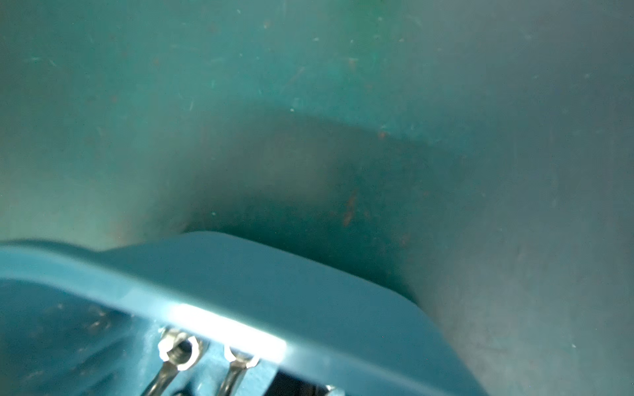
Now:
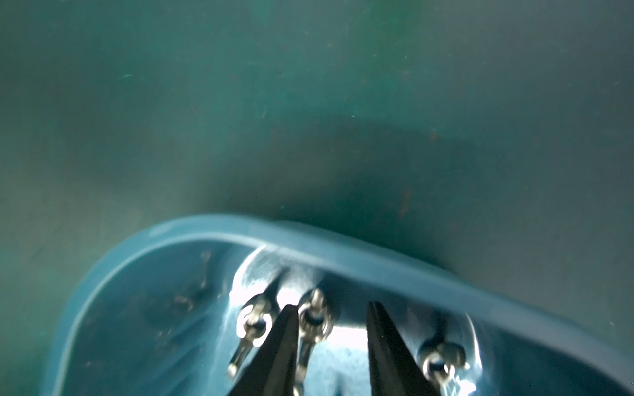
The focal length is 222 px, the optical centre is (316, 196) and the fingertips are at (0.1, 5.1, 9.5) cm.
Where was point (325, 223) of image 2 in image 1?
[261, 234]
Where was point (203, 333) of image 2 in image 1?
[121, 357]
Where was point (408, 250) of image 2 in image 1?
[351, 265]
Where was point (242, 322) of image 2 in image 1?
[162, 349]
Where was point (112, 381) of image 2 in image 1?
out of view
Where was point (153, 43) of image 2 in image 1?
[64, 20]
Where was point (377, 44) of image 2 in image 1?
[320, 26]
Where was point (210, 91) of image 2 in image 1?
[130, 79]
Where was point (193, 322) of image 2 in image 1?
[111, 343]
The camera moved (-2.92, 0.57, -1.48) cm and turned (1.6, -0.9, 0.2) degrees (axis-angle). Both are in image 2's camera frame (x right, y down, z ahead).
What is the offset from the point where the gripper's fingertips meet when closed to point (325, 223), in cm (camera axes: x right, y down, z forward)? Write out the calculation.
Same point in image 1: (261, 234)
Lens distortion: small
Corrected for the turn = (261, 234) rotated by (-1.6, 0.9, -0.2) degrees = (265, 240)
Disparity in x = 265 - 325 = -60 px
Pixels from centre = 265 - 316 = -51 px
Depth = (focal length * move right - pixels from centre * move ahead) / disparity = (222 * (-2.92) - (-51) * (-1.48)) / (-60) = (-648.24 - 75.48) / (-60) = -723.72 / (-60) = 12.1 cm
Right of the camera = (x - centre x) * depth / focal length = (325 - 316) * 12.1 / 222 = 0.5 cm
Down from the camera = (y - centre y) * depth / focal length = (223 - 196) * 12.1 / 222 = 1.5 cm
Offset = (right, down, depth) - fingertips = (0.5, 1.5, 12.1) - (0.1, 5.1, 9.5) = (0.4, -3.6, 2.6) cm
Between the fingers? no
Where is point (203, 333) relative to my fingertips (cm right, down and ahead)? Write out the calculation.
Same point in image 1: (121, 357)
Lens distortion: small
Corrected for the turn = (121, 357) rotated by (-1.6, 0.9, -0.2) degrees = (124, 365)
Disparity in x = 124 - 203 = -79 px
Pixels from centre = 124 - 316 = -192 px
Depth = (focal length * move right - pixels from centre * move ahead) / disparity = (222 * (-2.92) - (-192) * (-1.48)) / (-79) = (-648.24 - 284.16) / (-79) = -932.4 / (-79) = 11.8 cm
Right of the camera ~ -6.0 cm
Down from the camera ~ 6.8 cm
Offset = (right, down, depth) - fingertips = (-6.0, 6.8, 11.8) - (0.1, 5.1, 9.5) = (-6.1, 1.7, 2.3) cm
Between the fingers? no
